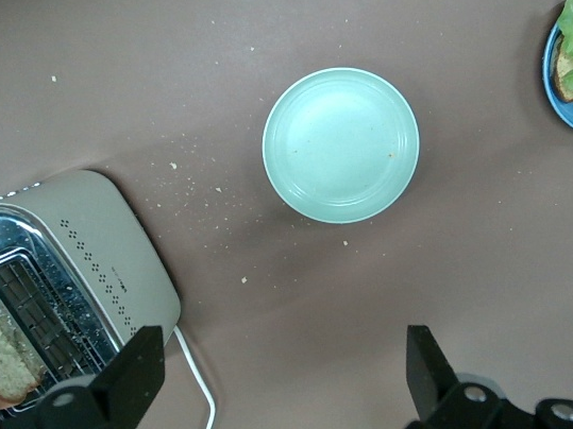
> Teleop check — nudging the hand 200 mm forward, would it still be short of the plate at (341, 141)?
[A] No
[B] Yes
[B]
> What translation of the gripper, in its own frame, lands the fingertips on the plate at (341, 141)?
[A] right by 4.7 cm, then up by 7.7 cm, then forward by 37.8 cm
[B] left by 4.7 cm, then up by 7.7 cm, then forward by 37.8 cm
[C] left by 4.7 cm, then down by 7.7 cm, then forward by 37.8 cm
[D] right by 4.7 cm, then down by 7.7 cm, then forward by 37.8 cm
[A]
